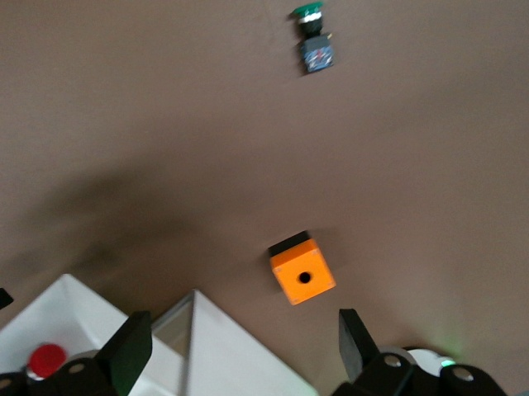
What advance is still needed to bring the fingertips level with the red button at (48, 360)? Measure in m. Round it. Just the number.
0.17
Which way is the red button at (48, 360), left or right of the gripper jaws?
left
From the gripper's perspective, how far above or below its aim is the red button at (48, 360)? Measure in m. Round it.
0.14 down
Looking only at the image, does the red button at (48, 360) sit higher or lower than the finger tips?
lower
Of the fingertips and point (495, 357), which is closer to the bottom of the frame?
point (495, 357)
